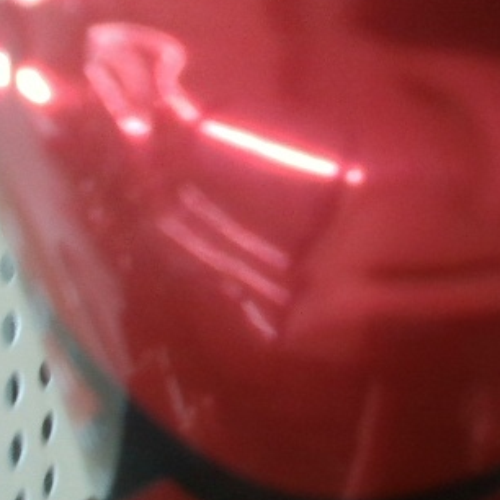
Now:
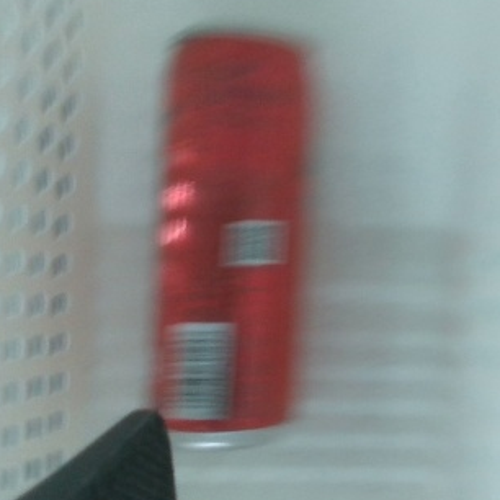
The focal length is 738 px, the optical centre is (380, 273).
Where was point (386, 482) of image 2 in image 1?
out of view
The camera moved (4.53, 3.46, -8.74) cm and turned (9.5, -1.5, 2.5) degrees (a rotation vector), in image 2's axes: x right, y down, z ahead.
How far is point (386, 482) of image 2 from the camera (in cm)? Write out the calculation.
Same point in image 1: out of view, so can't triangulate
Depth ≈ 31.3 cm
